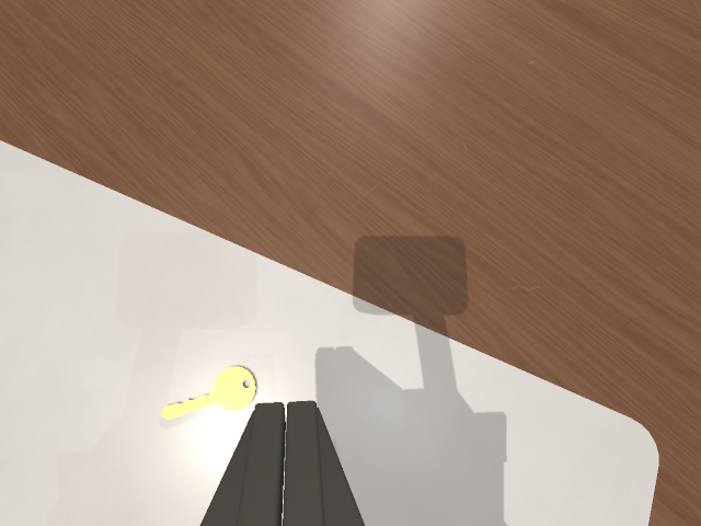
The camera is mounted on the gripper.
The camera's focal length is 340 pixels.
Question: Verify: TCP axis passes within 2.4cm of the key.
Options: Yes | No
Answer: No

Question: What lateral and vertical jog brings the TCP onto the line toward the surface at column 680, row 157?
Options: 24cm left, then 7cm up | 24cm left, then 7cm down | 24cm right, then 7cm down | 24cm right, then 7cm up
Answer: 24cm right, then 7cm up

Question: Compute the distance along the gripper's forward axis from the finger tips to the key.
Options: 6cm | 10cm
Answer: 6cm

Question: Determine the axial distance between the fingertips and the surface at column 680, row 157.
Options: 14cm | 32cm | 21cm | 9cm
Answer: 14cm

